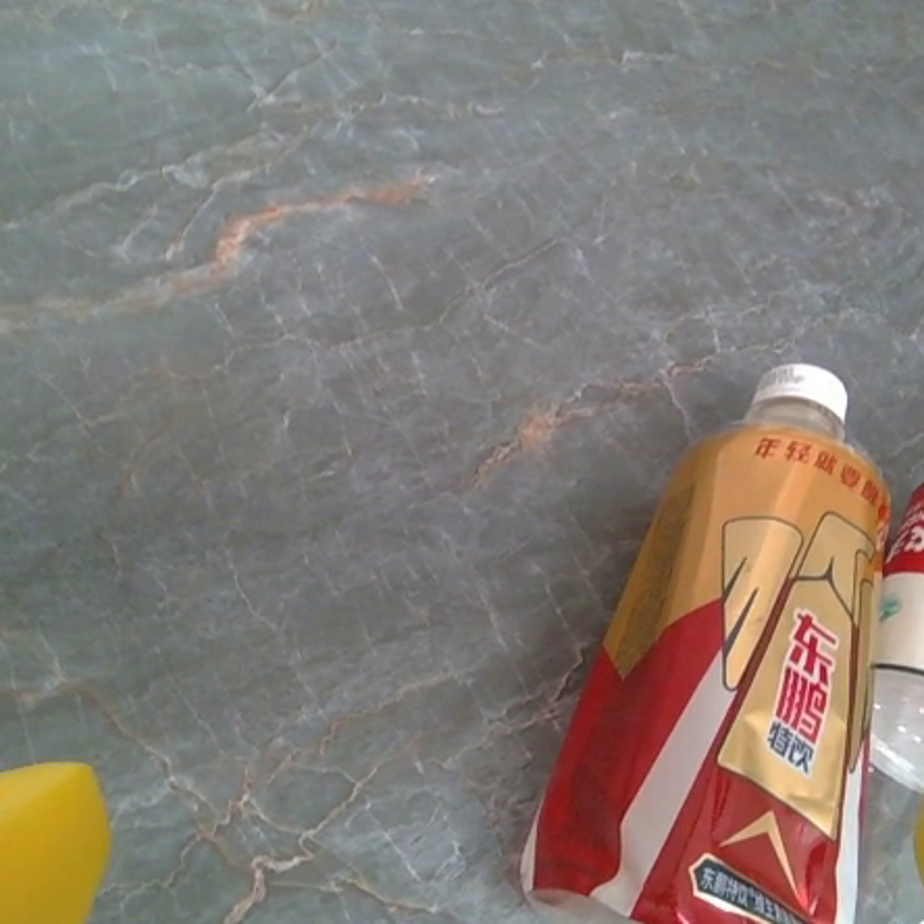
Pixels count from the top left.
Which side of the gripper jaws is the plastic bottle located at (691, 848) on in the image, right or left?
1: right
2: left
-> 1
what's the camera-frame offset from the plastic bottle located at (691, 848) to the white cap located at (808, 383) (left/right, up/down, forward/back)?
1: right 0.059 m / down 0.109 m / forward 0.091 m
2: left 0.059 m / up 0.109 m / forward 0.091 m
3: left 0.059 m / down 0.109 m / forward 0.091 m
4: right 0.059 m / up 0.109 m / forward 0.091 m
-> 4
